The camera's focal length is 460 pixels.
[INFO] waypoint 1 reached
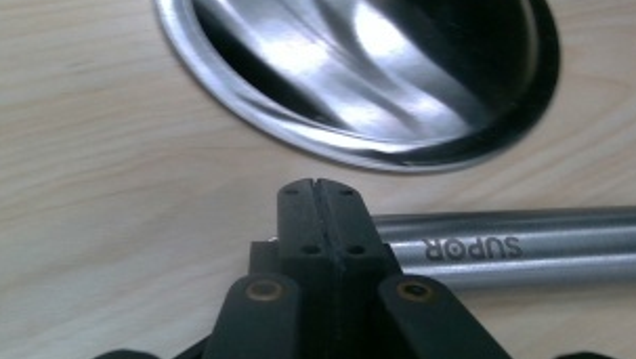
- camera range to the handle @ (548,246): 4.9 inches
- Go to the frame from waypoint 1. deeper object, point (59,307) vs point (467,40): point (467,40)
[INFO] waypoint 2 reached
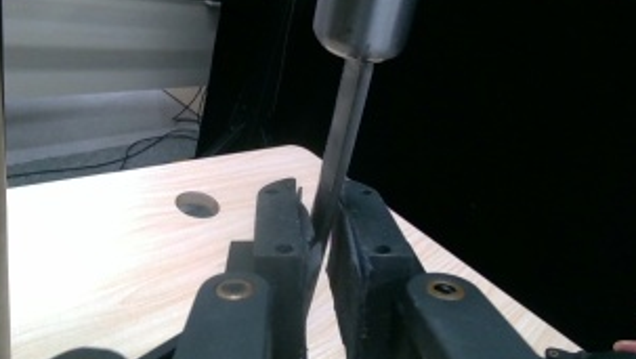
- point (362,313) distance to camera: 3.1 inches
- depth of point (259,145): 62.5 inches
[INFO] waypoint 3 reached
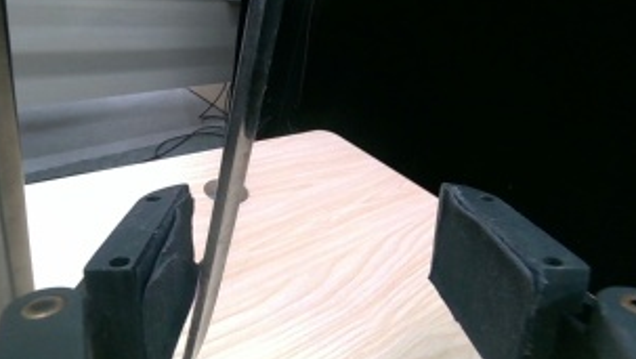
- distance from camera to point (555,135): 42.2 inches
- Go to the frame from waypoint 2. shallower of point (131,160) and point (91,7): point (91,7)
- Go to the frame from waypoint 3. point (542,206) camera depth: 44.2 inches
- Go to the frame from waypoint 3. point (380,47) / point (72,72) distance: 37.2 inches
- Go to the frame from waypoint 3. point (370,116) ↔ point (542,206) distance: 20.5 inches
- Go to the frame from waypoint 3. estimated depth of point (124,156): 66.4 inches
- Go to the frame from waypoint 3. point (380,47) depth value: 51.7 inches
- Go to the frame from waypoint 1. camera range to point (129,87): 5.1 inches
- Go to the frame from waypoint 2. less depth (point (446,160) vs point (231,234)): point (231,234)
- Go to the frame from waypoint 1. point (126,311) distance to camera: 4.0 inches
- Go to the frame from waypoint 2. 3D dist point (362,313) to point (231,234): 15.9 inches
